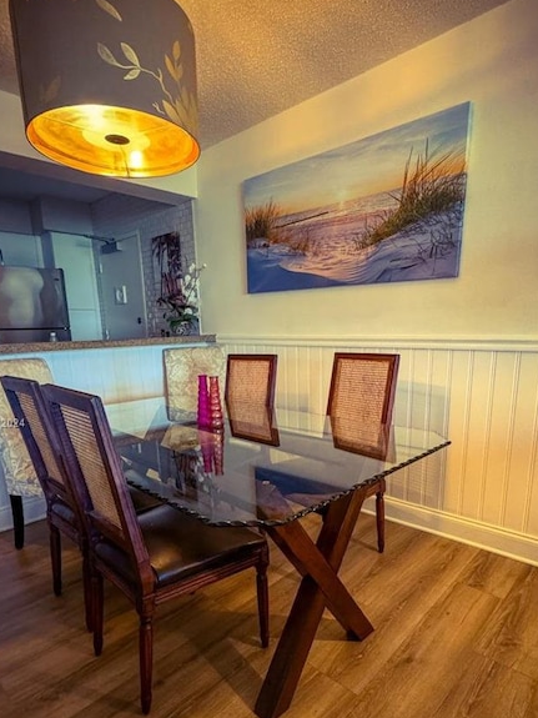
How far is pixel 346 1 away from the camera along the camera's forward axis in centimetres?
199

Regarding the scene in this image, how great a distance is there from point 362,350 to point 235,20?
1.62m

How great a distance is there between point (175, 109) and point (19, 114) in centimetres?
192

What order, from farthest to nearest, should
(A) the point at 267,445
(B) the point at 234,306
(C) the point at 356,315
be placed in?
(B) the point at 234,306 → (C) the point at 356,315 → (A) the point at 267,445

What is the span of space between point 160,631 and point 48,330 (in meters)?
3.60

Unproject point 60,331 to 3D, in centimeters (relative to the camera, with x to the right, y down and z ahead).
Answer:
(-215, -24, 439)

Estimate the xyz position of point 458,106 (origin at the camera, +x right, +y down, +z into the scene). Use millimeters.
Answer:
(856, -1105, 2123)

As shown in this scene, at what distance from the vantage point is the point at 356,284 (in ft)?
8.28

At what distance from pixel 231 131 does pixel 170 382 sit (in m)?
1.75

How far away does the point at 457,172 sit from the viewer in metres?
2.13

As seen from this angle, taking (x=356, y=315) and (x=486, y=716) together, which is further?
(x=356, y=315)

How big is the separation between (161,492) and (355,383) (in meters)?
1.18

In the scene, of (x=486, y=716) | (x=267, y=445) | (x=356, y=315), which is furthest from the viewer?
(x=356, y=315)

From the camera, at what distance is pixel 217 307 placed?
11.2ft

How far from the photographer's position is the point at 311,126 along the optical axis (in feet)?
8.95

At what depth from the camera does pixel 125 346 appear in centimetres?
288

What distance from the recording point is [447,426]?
217cm

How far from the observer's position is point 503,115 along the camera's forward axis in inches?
79.1

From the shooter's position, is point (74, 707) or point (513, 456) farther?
point (513, 456)

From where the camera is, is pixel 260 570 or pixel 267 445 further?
pixel 267 445

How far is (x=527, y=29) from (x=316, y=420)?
5.94ft

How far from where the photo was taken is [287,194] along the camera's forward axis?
283 cm

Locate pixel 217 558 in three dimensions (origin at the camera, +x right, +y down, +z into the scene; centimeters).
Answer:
(-16, 63, 122)
